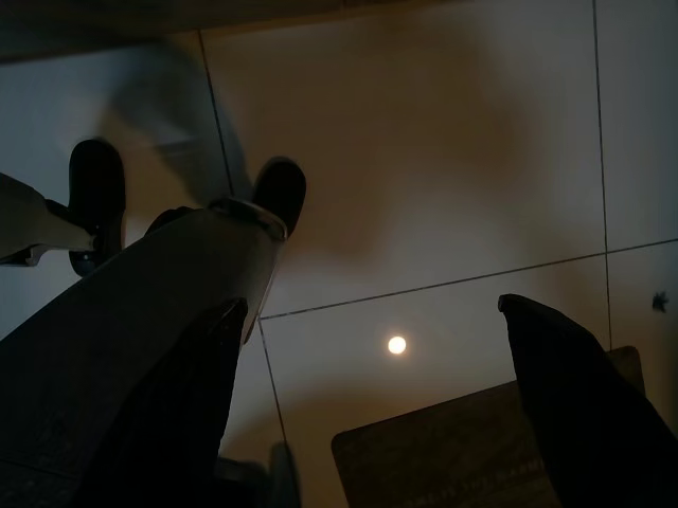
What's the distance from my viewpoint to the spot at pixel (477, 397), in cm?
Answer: The camera is 71.6 cm from the spot at pixel (477, 397).
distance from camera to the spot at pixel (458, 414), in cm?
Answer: I'd say 71.8 cm.
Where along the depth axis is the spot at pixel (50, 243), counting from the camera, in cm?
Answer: Maybe 44.1 cm.
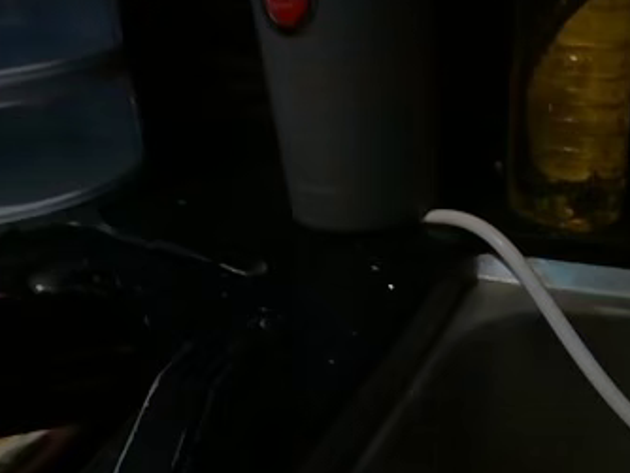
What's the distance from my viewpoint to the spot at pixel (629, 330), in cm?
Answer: The camera is 44.6 cm from the spot at pixel (629, 330).
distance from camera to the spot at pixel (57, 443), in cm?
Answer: I'd say 32.1 cm.
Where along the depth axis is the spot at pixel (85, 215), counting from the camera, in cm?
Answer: Maybe 57.6 cm.
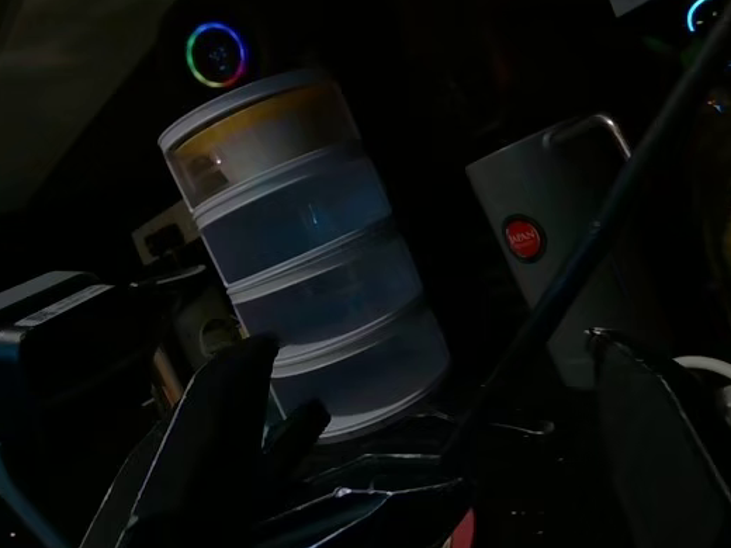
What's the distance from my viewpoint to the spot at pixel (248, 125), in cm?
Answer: The camera is 60.5 cm from the spot at pixel (248, 125).
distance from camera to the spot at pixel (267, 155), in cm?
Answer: I'd say 61.4 cm.
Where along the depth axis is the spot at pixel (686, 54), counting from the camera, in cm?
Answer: Maybe 45.8 cm.
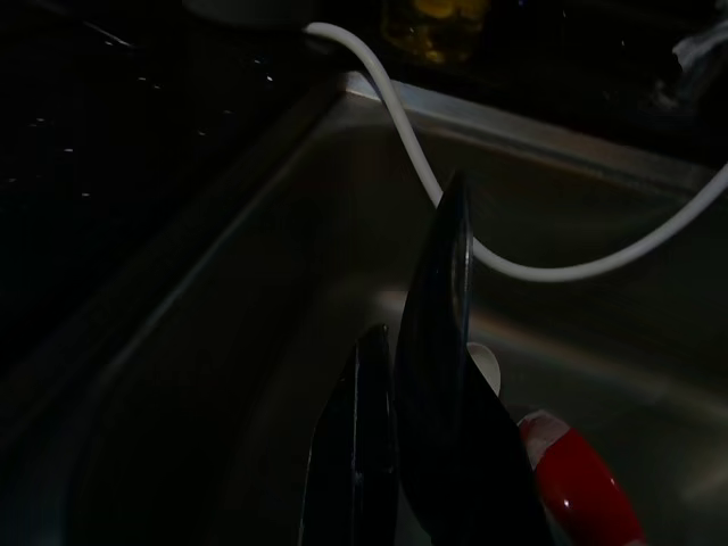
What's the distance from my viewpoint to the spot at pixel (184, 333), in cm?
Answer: The camera is 20.8 cm from the spot at pixel (184, 333).
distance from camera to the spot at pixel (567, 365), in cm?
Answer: I'd say 41.5 cm.
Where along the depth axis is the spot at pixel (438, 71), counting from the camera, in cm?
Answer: Maybe 35.2 cm.
